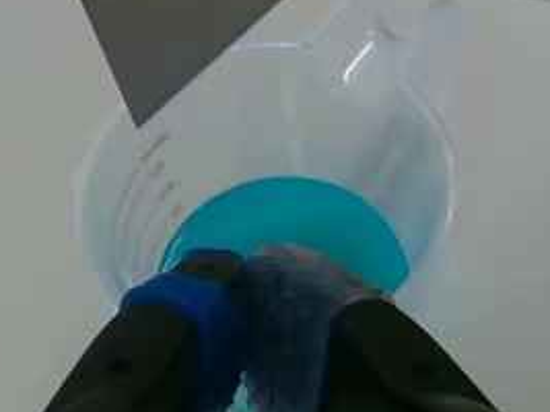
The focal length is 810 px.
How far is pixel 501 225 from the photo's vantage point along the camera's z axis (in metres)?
0.282

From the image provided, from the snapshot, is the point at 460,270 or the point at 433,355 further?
the point at 460,270

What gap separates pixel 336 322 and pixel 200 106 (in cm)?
15.4

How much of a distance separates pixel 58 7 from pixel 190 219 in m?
0.152

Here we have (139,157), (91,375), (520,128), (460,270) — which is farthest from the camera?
(520,128)

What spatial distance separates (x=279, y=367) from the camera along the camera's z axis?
0.120m

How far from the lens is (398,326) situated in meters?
0.104

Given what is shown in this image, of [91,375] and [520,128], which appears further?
[520,128]

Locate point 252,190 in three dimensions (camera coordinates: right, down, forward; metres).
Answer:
(-0.008, -0.005, 0.275)

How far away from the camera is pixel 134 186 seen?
0.794 ft

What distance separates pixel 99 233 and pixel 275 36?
5.74 inches

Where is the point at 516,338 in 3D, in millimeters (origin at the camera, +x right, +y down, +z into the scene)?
(74, 42, 261)

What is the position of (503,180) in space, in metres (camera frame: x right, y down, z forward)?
(0.077, -0.008, 0.291)

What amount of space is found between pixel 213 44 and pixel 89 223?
71 mm

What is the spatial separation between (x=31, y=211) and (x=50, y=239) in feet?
0.053

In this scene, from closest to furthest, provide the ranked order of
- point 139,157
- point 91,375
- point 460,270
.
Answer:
point 91,375, point 139,157, point 460,270

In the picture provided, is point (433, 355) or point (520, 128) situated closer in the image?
point (433, 355)

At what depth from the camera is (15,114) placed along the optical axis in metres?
0.332

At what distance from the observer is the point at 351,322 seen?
10.4 cm

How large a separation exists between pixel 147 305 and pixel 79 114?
236 millimetres

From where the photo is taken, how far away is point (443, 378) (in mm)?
94

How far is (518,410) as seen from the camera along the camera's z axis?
0.820 ft

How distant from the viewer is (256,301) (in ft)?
0.412
